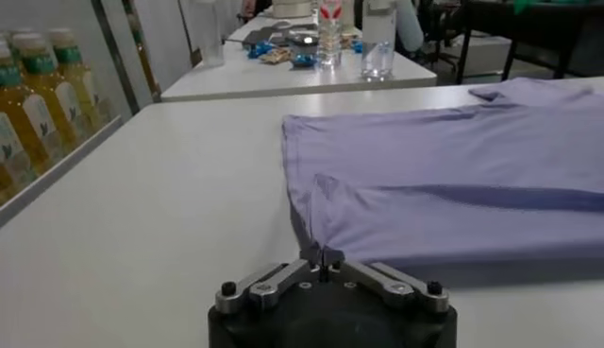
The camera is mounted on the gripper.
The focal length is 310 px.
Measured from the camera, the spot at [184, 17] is 106.9 in away.
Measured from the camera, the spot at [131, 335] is 7.9 in away.
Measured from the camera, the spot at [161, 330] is 7.9 in away.
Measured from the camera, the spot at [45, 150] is 20.4 in away.
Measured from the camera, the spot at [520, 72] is 128.1 in away.
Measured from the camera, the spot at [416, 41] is 82.5 in away.
